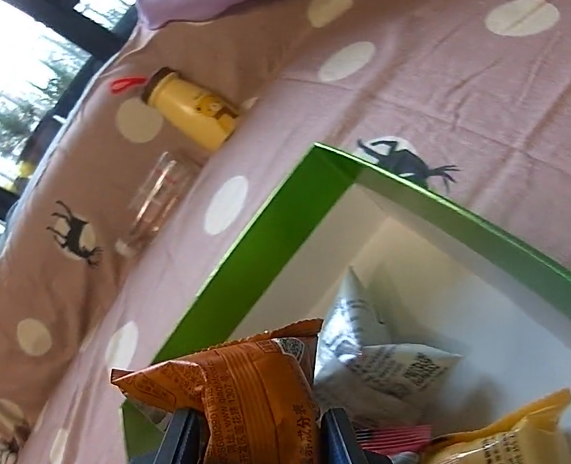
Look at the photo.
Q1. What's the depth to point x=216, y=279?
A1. 22.6 cm

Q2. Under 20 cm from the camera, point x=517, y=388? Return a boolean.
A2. true

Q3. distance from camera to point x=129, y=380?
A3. 12.2 cm

